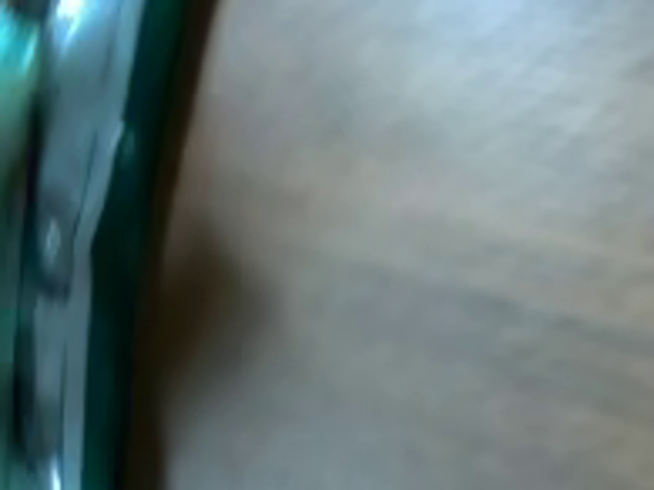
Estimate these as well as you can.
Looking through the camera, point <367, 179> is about 21.5 cm away.
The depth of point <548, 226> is 19.0 cm.
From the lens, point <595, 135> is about 18.4 cm away.
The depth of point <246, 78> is 23.3 cm.
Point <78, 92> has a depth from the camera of 23.9 cm.
